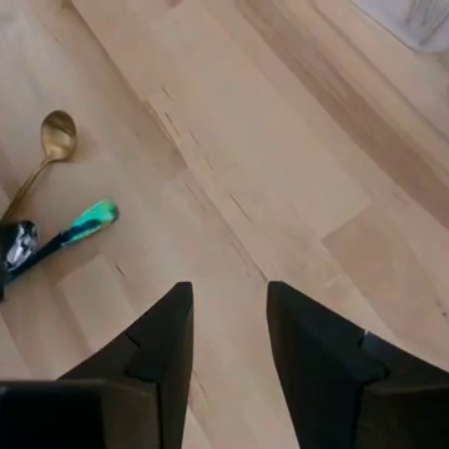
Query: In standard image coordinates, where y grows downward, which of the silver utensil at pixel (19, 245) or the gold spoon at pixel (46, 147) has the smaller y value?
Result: The gold spoon.
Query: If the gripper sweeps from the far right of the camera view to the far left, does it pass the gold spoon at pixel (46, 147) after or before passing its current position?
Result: After.
